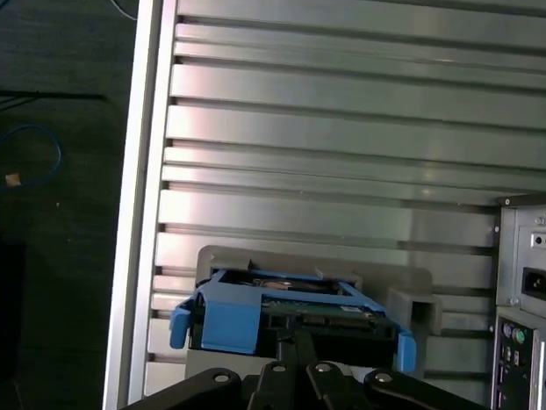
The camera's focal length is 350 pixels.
For the log: distance between the spot at pixel (305, 226) and the blue bracket near (226, 312)? Answer in a sentence.
The distance from the spot at pixel (305, 226) to the blue bracket near (226, 312) is 173 mm.
How far is the blue bracket near (226, 312) from where the picture was taken? Answer in a sentence.
Measured from the camera, the blue bracket near (226, 312) is 164 mm away.
What depth would a depth sensor at the camera report for the dark floor near (64, 256)? Answer in a sentence.
The camera is separated from the dark floor near (64, 256) by 1122 mm.
